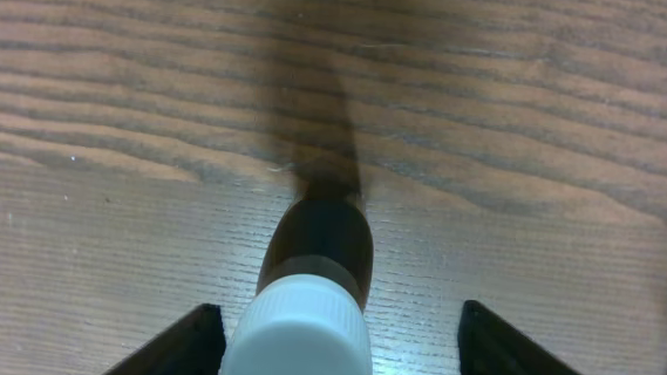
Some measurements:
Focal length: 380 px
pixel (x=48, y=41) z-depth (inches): 6.9
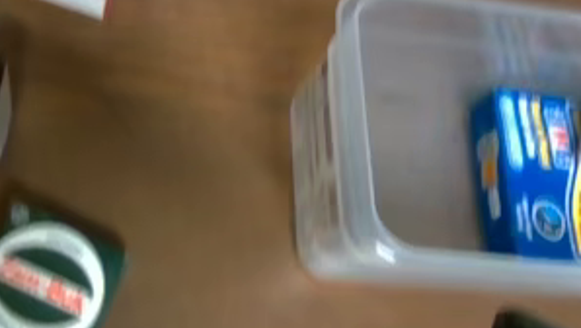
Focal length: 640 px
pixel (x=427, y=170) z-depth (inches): 15.8
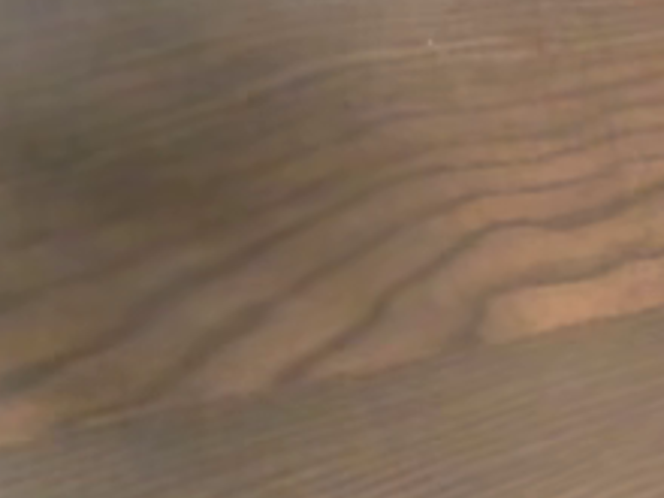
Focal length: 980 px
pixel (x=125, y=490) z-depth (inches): 11.7
